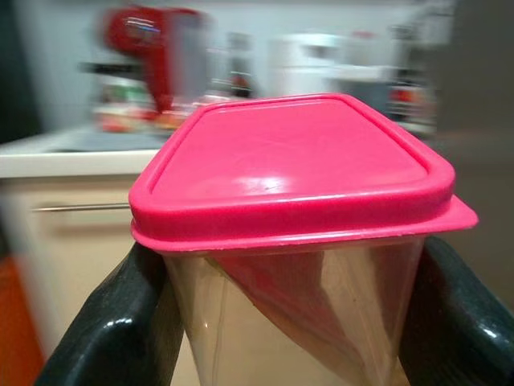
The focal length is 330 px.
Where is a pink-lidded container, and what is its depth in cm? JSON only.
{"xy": [287, 211], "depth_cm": 5.6}
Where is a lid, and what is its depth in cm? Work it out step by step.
Position in the image: (307, 169)
Endpoints: (134, 184), (441, 158)
Span in the image = sqrt((441 - 134)^2 + (184 - 158)^2) = 308 px
Actual span: about 6.3 cm
Distance from the camera = focal length * actual span / span in the image = 330 * 6.3 / 308 = 6.8 cm
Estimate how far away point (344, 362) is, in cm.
7.8
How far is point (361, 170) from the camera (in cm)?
6.4
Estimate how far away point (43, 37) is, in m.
0.951
